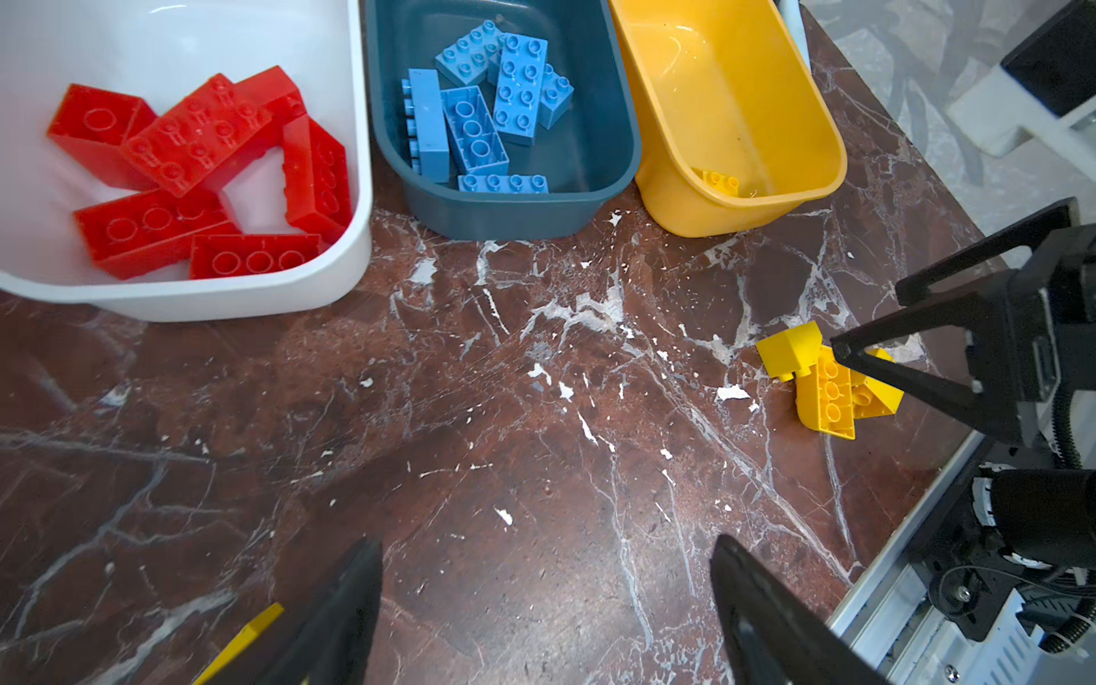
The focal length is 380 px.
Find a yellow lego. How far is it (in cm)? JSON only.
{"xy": [789, 350], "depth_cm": 28.3}
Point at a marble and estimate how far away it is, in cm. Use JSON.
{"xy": [488, 415], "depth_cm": 24.7}
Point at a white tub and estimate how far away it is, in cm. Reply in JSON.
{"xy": [146, 48], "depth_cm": 25.3}
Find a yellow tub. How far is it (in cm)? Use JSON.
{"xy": [732, 112], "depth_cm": 37.6}
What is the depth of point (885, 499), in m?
0.301
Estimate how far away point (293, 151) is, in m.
0.229
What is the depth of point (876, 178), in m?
0.410
